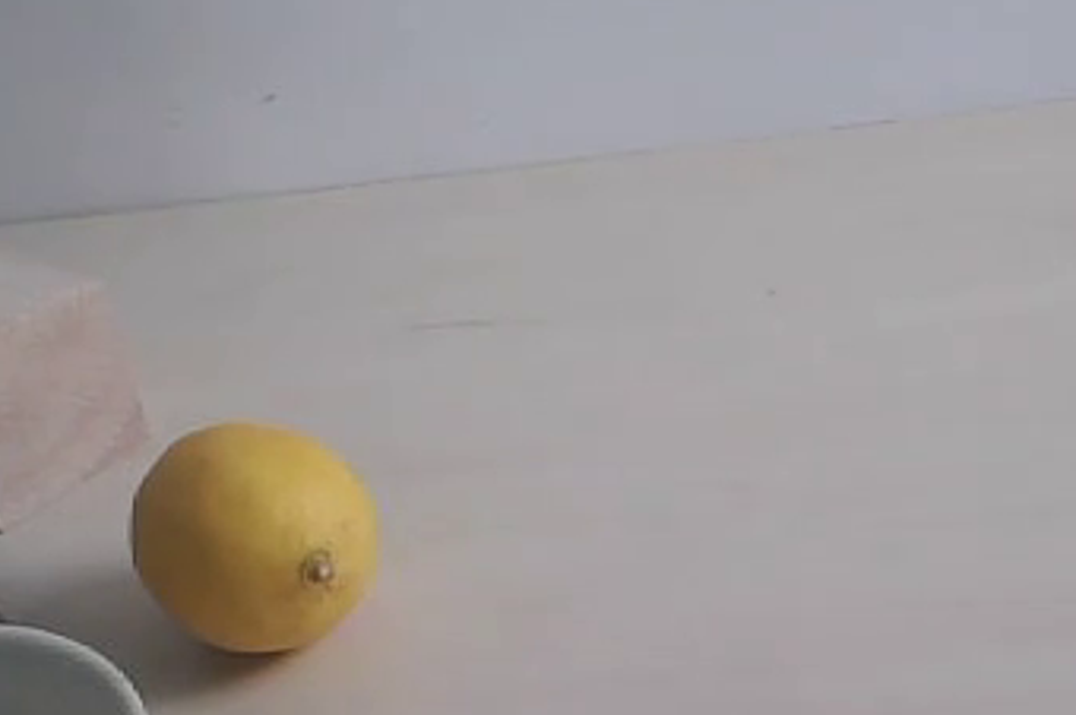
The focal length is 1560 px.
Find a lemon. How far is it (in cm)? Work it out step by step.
Position in the image: (254, 520)
Endpoints: (131, 537), (375, 537)
Size in the image = 375 - 131 = 244 px
True size ≈ 6.1 cm
Distance = focal length · true size / size in the image = 1560 · 6.1 / 244 = 39.0 cm
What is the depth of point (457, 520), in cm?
46.4
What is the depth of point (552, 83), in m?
0.68
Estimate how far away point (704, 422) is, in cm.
49.7
